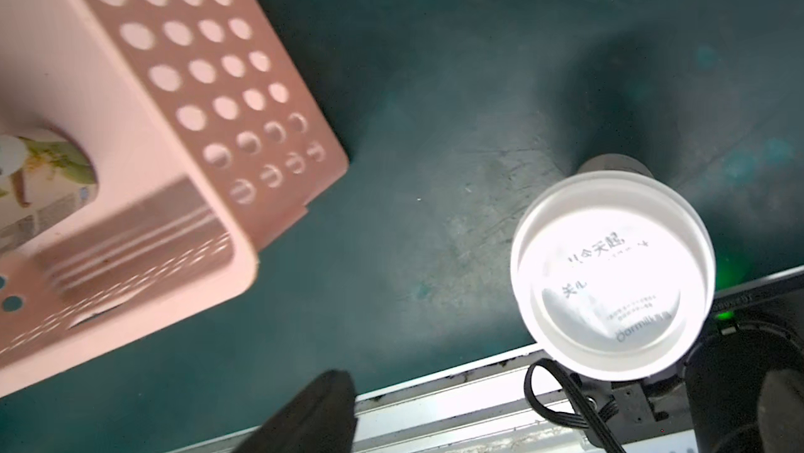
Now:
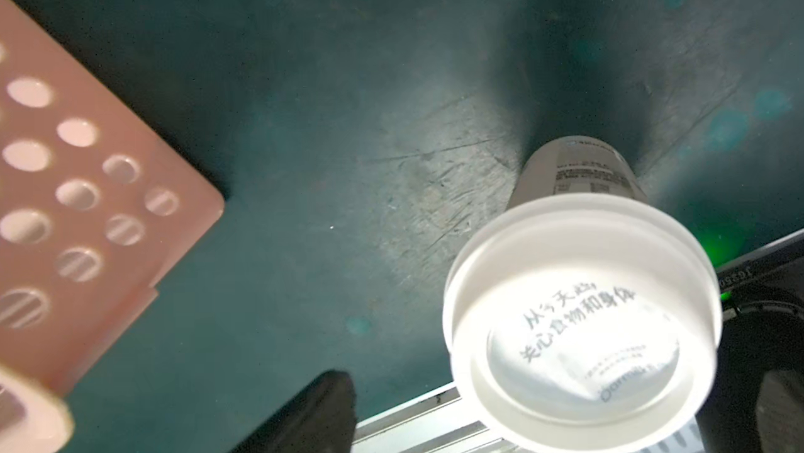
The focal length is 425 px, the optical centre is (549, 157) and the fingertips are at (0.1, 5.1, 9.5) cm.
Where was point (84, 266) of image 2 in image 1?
[272, 178]
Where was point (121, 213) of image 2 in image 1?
[294, 151]
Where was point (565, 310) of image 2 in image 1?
[599, 259]
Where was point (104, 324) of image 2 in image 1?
[279, 218]
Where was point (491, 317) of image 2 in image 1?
[548, 247]
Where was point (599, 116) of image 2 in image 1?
[638, 142]
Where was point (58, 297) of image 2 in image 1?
[259, 191]
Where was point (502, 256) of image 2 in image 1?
[564, 200]
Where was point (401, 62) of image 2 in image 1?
[498, 79]
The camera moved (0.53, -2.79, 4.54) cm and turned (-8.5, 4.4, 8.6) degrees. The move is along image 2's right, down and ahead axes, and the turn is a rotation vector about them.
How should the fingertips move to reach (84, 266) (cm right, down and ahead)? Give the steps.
Same point in image 1: (272, 178)
Lens distortion: small
Without the rotation = (272, 178) rotated by (8.5, -4.4, -8.6) degrees = (226, 160)
Parallax in x = 226 - 84 = 142 px
Pixels from centre = 226 - 549 = -323 px
Depth = (focal length * move right - pixels from centre * move ahead) / parallax = (425 * 0.53 - (-323) * 4.54) / 142 = (225.25 - (-1466.42)) / 142 = 1691.67 / 142 = 11.9 cm
Right of the camera ≈ -13.1 cm
Down from the camera ≈ 2.9 cm
From the fingertips = (right, down, depth) - fingertips = (-13.1, 2.9, 11.9) - (0.1, 5.1, 9.5) = (-13.2, -2.2, 2.4) cm
Between the fingers? no
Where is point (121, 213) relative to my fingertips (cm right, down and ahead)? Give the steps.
Same point in image 1: (294, 151)
Lens distortion: small
Without the rotation = (294, 151) rotated by (8.5, -4.4, -8.6) degrees = (243, 129)
Parallax in x = 243 - 121 = 122 px
Pixels from centre = 243 - 549 = -306 px
Depth = (focal length * move right - pixels from centre * move ahead) / parallax = (425 * 0.53 - (-306) * 4.54) / 122 = (225.25 - (-1389.24)) / 122 = 1614.49 / 122 = 13.2 cm
Right of the camera = (x - centre x) * depth / focal length = (121 - 549) * 13.2 / 425 = -13.3 cm
Down from the camera = (y - centre y) * depth / focal length = (213 - 157) * 13.2 / 425 = 1.7 cm
From the fingertips = (right, down, depth) - fingertips = (-13.3, 1.7, 13.2) - (0.1, 5.1, 9.5) = (-13.4, -3.4, 3.7) cm
Between the fingers? no
